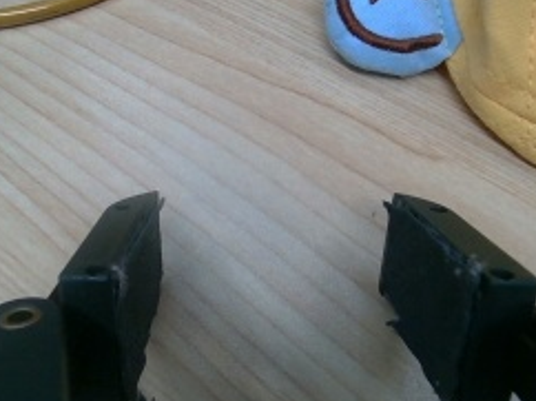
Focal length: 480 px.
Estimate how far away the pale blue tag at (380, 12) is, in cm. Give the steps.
Physical span ≈ 3.5 cm
Edges: (326, 12), (452, 12)
Span in pixels = 452 − 326 = 126 px
Depth = focal length × physical span / span in pixels = 480 × 3.5 / 126 = 13.3 cm
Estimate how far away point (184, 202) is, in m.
0.12
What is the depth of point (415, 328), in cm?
8.3
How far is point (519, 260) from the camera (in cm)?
11.4
